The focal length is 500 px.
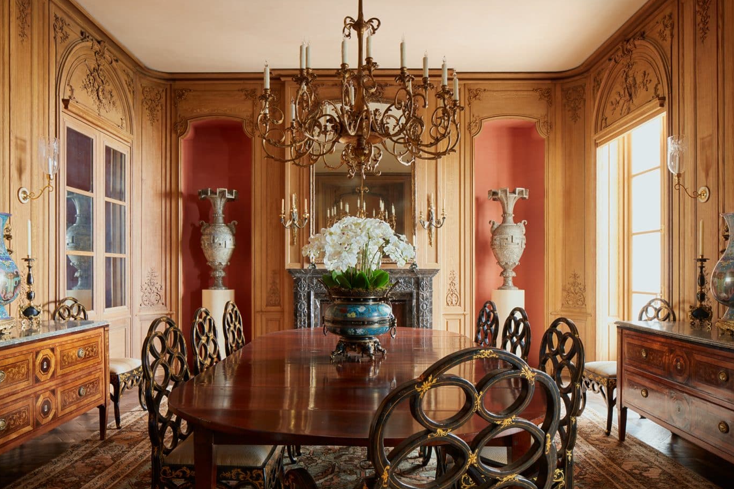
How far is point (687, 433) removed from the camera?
2.55 m

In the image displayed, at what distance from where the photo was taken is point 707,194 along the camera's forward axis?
10.9 ft

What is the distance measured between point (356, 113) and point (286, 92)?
315 centimetres

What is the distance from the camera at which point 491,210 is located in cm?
575

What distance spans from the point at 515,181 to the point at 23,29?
4781 millimetres

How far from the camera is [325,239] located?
226 centimetres

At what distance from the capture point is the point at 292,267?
5.30 metres

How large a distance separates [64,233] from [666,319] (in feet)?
15.0

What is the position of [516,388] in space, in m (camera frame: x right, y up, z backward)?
(0.54, -0.52, -1.80)

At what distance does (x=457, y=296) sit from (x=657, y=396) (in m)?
2.73

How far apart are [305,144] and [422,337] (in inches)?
53.0

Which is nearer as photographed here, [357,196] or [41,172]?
[41,172]

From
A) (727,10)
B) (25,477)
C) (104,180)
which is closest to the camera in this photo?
(25,477)

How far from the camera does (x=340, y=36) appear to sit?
4514mm

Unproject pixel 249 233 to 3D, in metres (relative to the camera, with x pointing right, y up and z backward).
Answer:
(-1.35, 0.13, -5.76)

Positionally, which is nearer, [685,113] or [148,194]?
[685,113]

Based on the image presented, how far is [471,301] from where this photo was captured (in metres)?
5.46

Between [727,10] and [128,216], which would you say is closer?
[727,10]

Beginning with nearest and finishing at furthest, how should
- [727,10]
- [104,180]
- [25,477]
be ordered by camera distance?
1. [25,477]
2. [727,10]
3. [104,180]

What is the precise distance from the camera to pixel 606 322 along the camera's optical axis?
494 cm

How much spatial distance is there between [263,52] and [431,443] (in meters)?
4.62

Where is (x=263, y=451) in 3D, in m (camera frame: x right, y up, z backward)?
(-0.38, -0.76, -1.83)

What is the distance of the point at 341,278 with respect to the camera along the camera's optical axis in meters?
2.31
